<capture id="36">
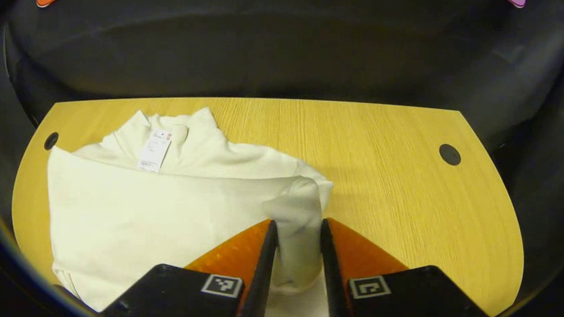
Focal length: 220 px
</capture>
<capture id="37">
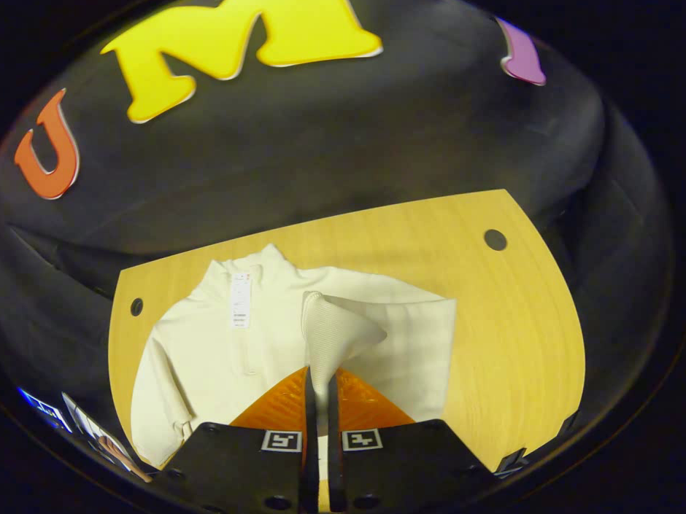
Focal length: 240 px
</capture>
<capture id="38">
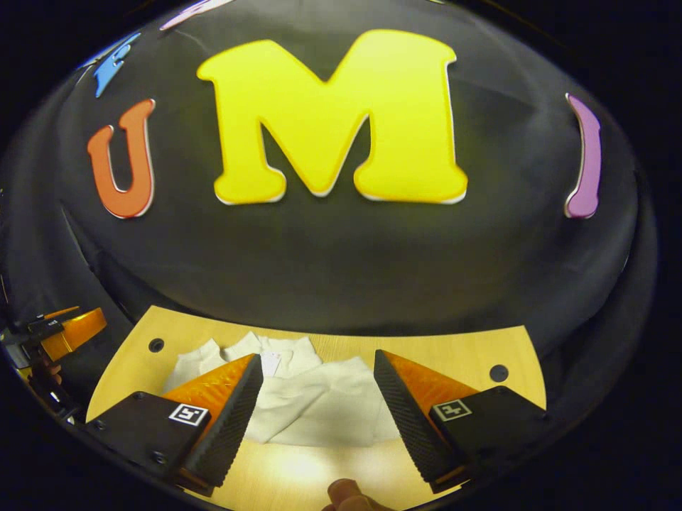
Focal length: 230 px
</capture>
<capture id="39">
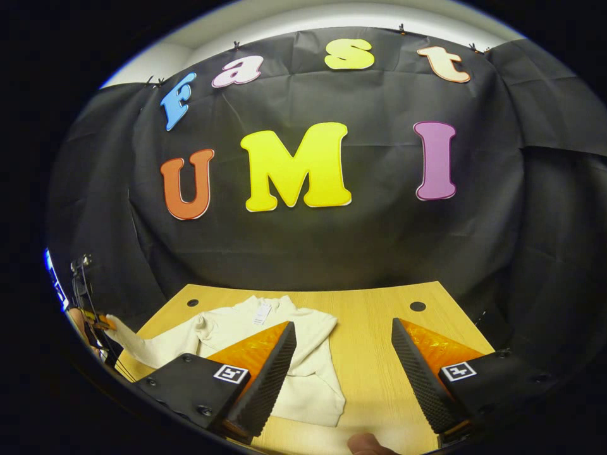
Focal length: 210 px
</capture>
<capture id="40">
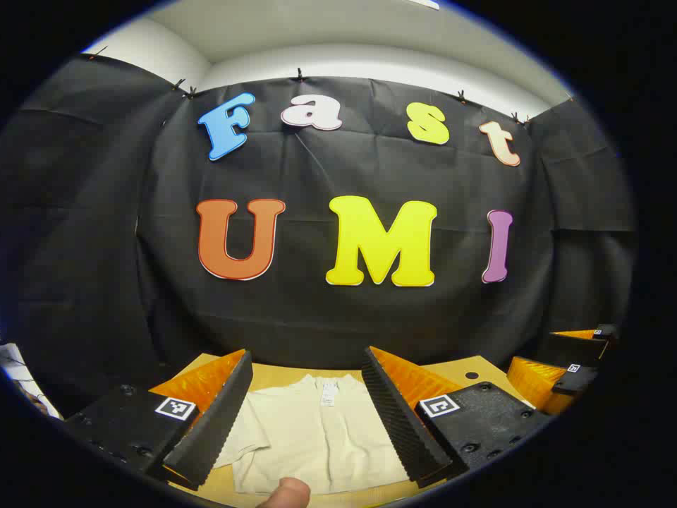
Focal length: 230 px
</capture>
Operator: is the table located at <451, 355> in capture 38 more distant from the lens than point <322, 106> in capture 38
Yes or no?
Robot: yes
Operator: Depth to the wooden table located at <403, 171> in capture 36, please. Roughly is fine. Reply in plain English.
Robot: Roughly 317 millimetres.
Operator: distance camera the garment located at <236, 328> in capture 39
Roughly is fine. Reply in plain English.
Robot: I'd say 549 millimetres.
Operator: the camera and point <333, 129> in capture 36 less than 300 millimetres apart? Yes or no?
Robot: no
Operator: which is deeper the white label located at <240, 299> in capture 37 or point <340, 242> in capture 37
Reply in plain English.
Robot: Point <340, 242> in capture 37.
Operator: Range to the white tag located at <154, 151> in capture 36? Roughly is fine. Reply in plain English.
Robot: 322 millimetres.
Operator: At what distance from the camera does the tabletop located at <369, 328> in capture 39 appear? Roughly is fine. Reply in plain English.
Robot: I'd estimate 496 millimetres.
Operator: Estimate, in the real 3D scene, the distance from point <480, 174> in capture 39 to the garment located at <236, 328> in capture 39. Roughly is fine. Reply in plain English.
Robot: ~1065 millimetres
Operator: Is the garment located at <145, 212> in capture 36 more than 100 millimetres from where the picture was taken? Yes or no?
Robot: yes
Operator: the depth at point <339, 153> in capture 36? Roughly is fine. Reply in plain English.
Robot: 339 millimetres, roughly.
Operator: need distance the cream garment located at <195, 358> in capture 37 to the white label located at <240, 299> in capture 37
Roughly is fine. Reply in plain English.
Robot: It comes to 166 millimetres.
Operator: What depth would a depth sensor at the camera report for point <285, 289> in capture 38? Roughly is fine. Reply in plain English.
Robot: That's 456 millimetres.
